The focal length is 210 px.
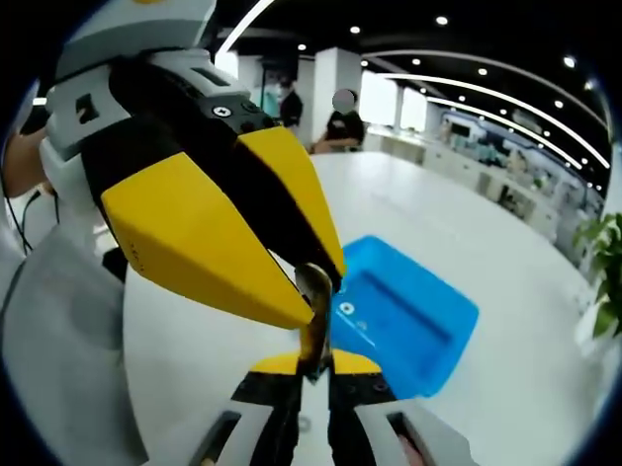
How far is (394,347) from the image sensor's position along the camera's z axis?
18.4 cm

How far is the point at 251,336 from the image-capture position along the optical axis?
0.193 meters

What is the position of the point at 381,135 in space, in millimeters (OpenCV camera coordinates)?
(1031, -1468, 2773)

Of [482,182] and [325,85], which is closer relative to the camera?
[482,182]

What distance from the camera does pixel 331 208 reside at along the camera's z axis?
1.470ft

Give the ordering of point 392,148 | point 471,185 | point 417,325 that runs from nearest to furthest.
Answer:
1. point 417,325
2. point 471,185
3. point 392,148

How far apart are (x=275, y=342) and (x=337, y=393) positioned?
146mm

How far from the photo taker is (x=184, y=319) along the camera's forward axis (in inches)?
7.81

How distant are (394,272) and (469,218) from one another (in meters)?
0.428

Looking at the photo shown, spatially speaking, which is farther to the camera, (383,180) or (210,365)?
(383,180)

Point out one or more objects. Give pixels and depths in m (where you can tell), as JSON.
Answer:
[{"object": "slim silver metal tweezers", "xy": [314, 296]}, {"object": "small silver washer", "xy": [346, 308], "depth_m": 0.228}, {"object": "shallow blue plastic container", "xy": [416, 317], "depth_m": 0.214}]

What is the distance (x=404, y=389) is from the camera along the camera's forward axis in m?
0.124

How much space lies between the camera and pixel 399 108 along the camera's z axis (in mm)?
4414

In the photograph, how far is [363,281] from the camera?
26.4 centimetres

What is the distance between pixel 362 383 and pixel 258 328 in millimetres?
161

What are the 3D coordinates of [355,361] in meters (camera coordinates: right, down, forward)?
(0.021, 0.061, 0.085)

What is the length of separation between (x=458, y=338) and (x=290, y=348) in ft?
0.572

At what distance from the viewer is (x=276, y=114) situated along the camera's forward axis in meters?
1.618
